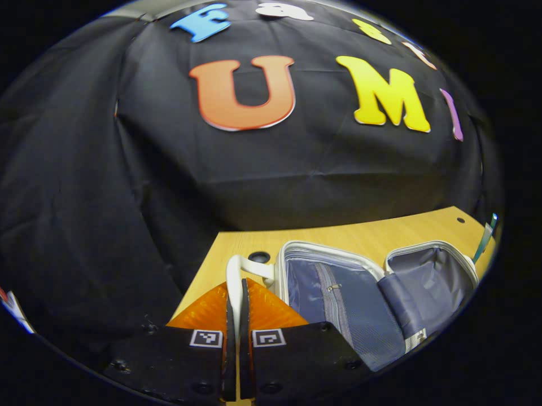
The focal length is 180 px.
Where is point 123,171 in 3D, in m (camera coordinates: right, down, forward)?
(-0.433, -0.112, 0.401)

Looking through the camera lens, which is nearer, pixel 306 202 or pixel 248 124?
pixel 248 124

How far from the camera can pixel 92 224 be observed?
308 mm

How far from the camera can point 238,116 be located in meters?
0.437

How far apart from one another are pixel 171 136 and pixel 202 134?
94mm

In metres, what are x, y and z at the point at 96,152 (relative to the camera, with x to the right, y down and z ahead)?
(-0.479, -0.172, 0.310)

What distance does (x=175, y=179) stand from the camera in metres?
0.478

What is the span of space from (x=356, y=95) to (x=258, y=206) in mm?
503

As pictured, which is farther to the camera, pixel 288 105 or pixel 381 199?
pixel 381 199

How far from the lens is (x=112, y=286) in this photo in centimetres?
33.2

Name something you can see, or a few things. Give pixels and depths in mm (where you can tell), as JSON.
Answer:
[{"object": "suitcase", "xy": [333, 287]}, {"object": "desk", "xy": [333, 237], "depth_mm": 471}]

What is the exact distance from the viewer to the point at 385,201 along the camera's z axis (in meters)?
0.526

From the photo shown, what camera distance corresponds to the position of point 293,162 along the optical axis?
18.96 inches

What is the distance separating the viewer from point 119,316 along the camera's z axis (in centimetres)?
31.8

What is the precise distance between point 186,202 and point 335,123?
51.5 centimetres

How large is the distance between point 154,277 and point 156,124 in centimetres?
56.6

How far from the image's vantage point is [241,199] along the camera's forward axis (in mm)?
512
